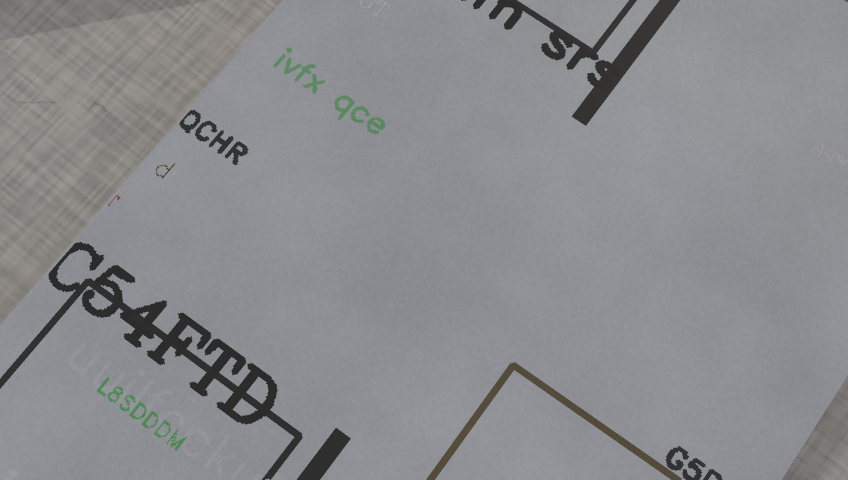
Is distance camera to the spot at pixel column 21, row 62 smaller than 8.6 inches?
No.
camera to the spot at pixel column 65, row 304 distance pls
Measure in inches. Digits only.
11.1
Camera-to-spot at pixel column 314, row 46 range, in inches? Digits only.
11.9
